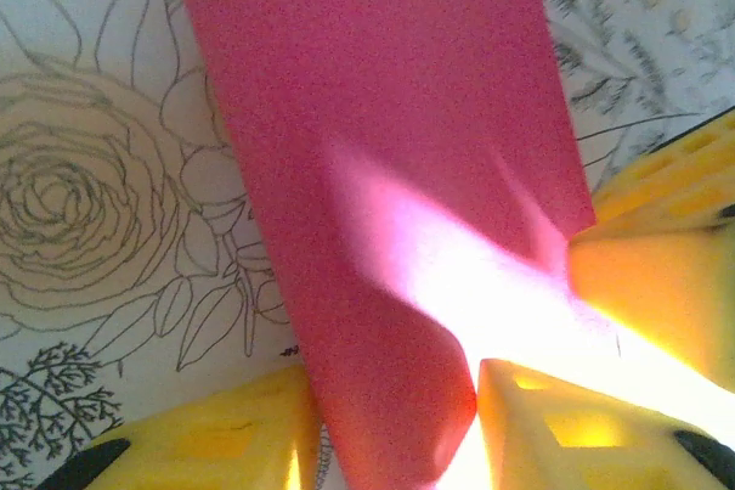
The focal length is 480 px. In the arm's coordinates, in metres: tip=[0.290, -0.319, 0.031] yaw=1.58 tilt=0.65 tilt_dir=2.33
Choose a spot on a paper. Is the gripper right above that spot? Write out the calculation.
Paper: at (661, 10)
Going straight down, the gripper lands at: (385, 375)
Offset right in the picture ≈ 0.099 m
Offset up in the picture ≈ 0.095 m
Picture right, in the arm's axes = (cos(yaw), sin(yaw)) = (cos(1.58), sin(1.58)) = (-0.009, 1.000)
Picture up, in the arm's axes = (-sin(yaw), cos(yaw)) = (-1.000, -0.009)
Move = offset right * picture right + offset up * picture up = 0.099 * (-0.009, 1.000) + 0.095 * (-1.000, -0.009) = (-0.096, 0.098) m
New position = tip + move = (0.290, -0.319) + (-0.096, 0.098) = (0.194, -0.221) m
Length of the move = sqrt((-0.096)^2 + 0.098^2) = 0.137 m
Lined up (within 0.02 m)? 0.137 >= 0.02, so no
